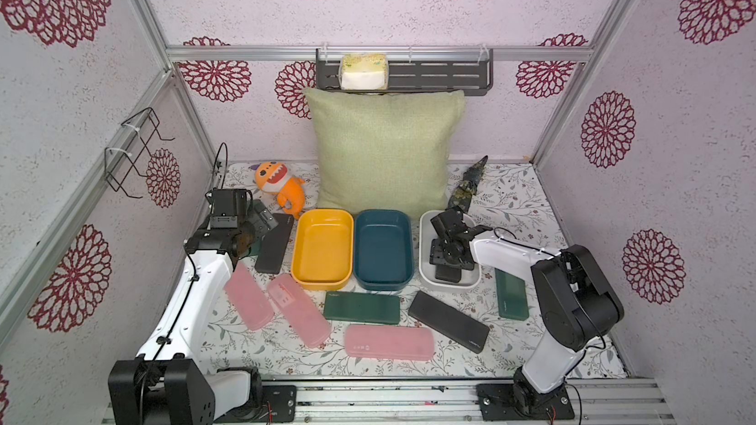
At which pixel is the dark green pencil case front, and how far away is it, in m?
(377, 307), 0.892 m
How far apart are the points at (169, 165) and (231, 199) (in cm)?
51.4
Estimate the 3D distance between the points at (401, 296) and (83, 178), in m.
0.774
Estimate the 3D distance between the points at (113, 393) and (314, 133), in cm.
72.2
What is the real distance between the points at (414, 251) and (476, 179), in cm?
38.0
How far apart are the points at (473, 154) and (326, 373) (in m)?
0.895
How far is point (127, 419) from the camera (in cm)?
39.7
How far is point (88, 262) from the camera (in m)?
0.708
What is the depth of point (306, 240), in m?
1.032
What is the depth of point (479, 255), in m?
0.671
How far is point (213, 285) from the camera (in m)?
0.508
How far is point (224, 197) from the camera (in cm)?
62.2
